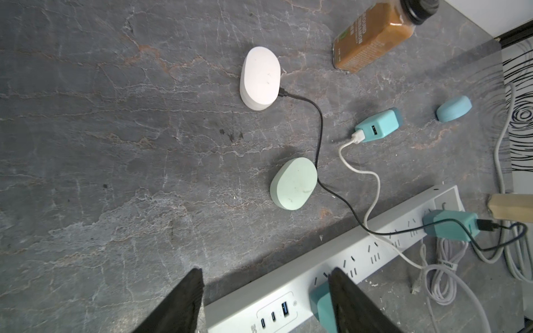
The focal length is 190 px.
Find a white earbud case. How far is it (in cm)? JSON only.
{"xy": [259, 78], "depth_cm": 19.1}
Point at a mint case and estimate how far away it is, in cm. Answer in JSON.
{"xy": [294, 183], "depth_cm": 19.8}
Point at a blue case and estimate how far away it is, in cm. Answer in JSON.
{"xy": [454, 108], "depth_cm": 33.8}
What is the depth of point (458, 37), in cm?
42.9
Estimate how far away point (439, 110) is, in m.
0.355
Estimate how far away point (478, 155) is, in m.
0.425
